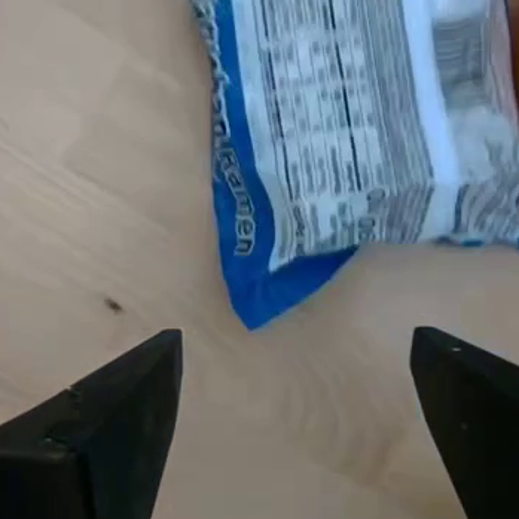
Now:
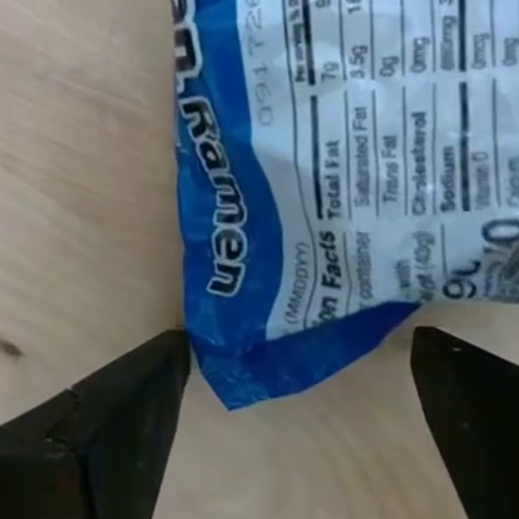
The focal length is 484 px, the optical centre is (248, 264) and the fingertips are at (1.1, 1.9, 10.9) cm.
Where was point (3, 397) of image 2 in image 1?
[107, 337]
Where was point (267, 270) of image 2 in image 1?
[267, 234]
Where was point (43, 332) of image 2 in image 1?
[134, 294]
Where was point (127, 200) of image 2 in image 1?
[186, 216]
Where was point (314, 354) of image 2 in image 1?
[295, 284]
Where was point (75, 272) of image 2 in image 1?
[155, 258]
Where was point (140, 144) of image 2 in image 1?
[193, 184]
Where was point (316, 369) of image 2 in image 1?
[297, 293]
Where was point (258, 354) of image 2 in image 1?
[265, 287]
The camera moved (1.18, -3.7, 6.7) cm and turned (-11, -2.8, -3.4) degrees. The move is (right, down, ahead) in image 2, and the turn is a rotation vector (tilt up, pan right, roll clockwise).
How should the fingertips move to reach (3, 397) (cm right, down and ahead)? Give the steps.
In image 1: (107, 337)
Lens distortion: small
Without the rotation = (107, 337) rotated by (11, 2.8, 3.4) degrees = (132, 236)
Disparity in y = 236 - 397 = -161 px
Pixels from centre = 236 - 264 = -28 px
Depth = (focal length * move down - pixels from centre * move ahead) / disparity = (484 * (-3.7) - (-28) * 6.7) / (-161) = (-1790.8 - (-187.6)) / (-161) = -1603.2 / (-161) = 10.0 cm
Right of the camera = (x - centre x) * depth / focal length = (3 - 248) * 10.0 / 484 = -5.1 cm
Down from the camera = (y - centre y) * depth / focal length = (397 - 264) * 10.0 / 484 = 2.7 cm
Offset = (right, down, depth) - fingertips = (-5.1, 2.7, 10.0) - (1.1, 1.9, 10.9) = (-6.2, 0.8, -0.9) cm
Between the fingers? no
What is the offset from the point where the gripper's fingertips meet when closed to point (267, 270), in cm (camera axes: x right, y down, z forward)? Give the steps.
In image 1: (267, 234)
Lens distortion: small
Without the rotation = (267, 234) rotated by (11, 2.8, 3.4) degrees = (296, 140)
Disparity in y = 140 - 270 = -130 px
Pixels from centre = 140 - 264 = -124 px
Depth = (focal length * move down - pixels from centre * move ahead) / disparity = (484 * (-3.7) - (-124) * 6.7) / (-130) = (-1790.8 - (-830.8)) / (-130) = -960 / (-130) = 7.4 cm
Right of the camera = (x - centre x) * depth / focal length = (267 - 248) * 7.4 / 484 = 0.3 cm
Down from the camera = (y - centre y) * depth / focal length = (270 - 264) * 7.4 / 484 = 0.1 cm
Offset = (right, down, depth) - fingertips = (0.3, 0.1, 7.4) - (1.1, 1.9, 10.9) = (-0.8, -1.8, -3.5) cm
Between the fingers? no
